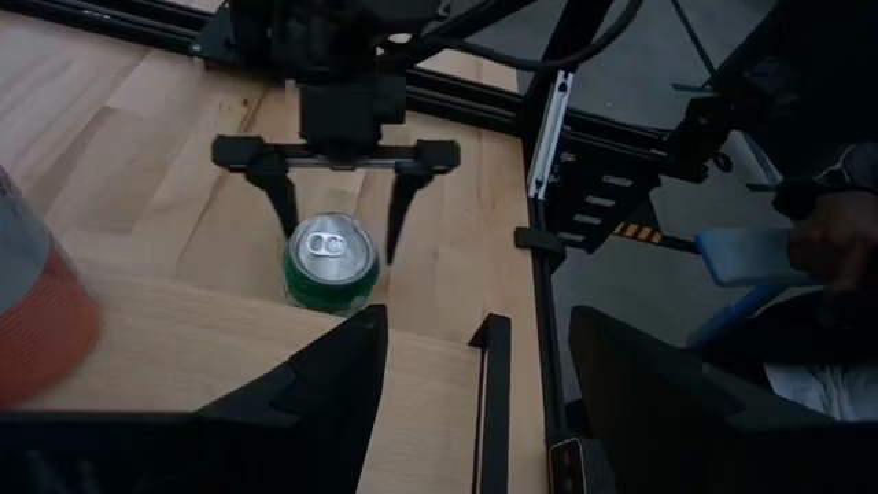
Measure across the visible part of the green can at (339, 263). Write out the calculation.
Actual size ≈ 6.1 cm
Edge pixels: (285, 251), (378, 273)
Size in the image = √((378 - 285)² + (273 - 251)²) = 96 px
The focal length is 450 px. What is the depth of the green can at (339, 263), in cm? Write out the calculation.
Depth = focal length × actual size / size in the image = 450 × 6.1 / 96 = 28.6 cm
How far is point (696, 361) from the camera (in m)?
0.074
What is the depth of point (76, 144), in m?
0.418
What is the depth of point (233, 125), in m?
0.483
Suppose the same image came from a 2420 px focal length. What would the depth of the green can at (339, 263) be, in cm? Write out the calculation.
Depth = focal length × actual size / size in the image = 2420 × 6.1 / 96 = 153.8 cm
